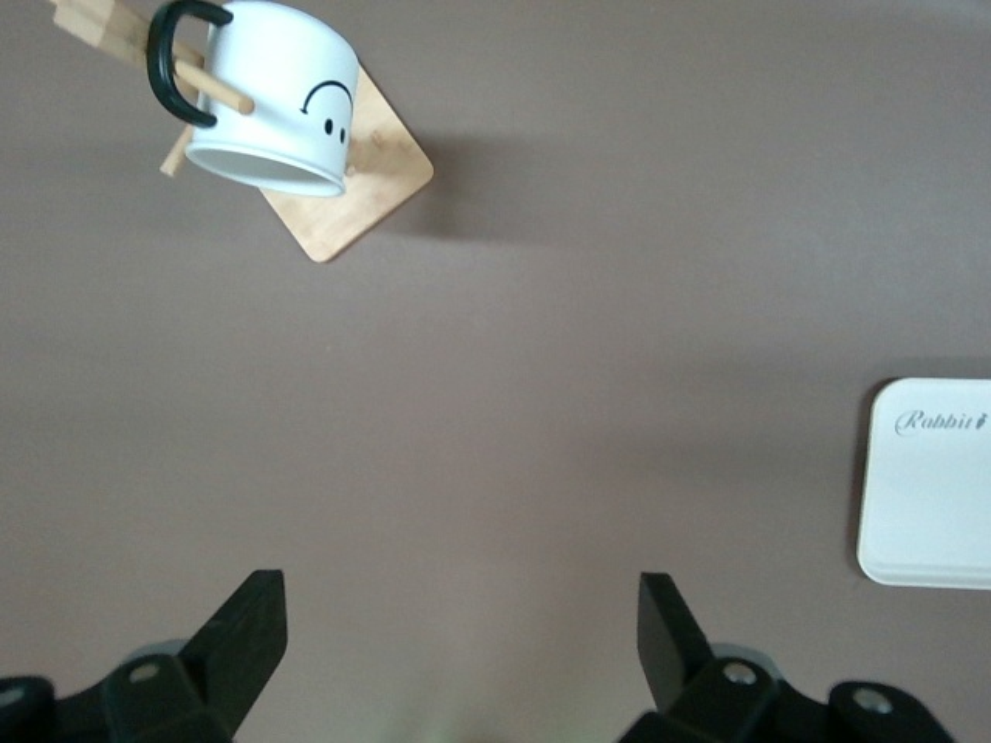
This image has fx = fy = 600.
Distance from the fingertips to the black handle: 31 cm.
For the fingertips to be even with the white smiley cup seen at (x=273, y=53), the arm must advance 19 cm.
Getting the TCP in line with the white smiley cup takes 12 cm left and 23 cm up.
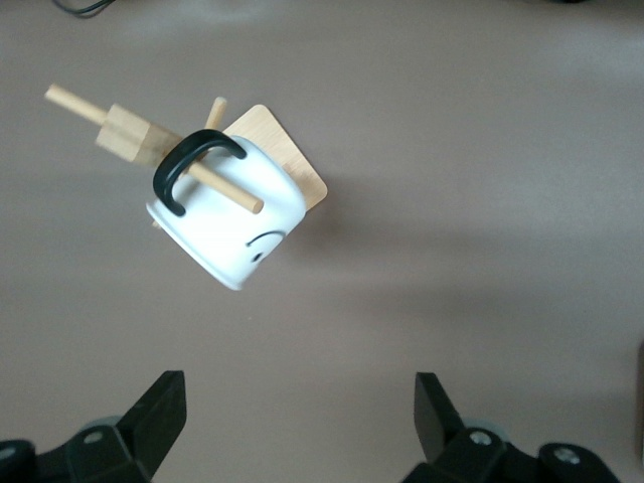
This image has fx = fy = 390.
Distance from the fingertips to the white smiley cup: 14 cm.
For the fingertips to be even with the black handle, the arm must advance 8 cm.
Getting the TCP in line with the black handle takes 7 cm left and 12 cm up.
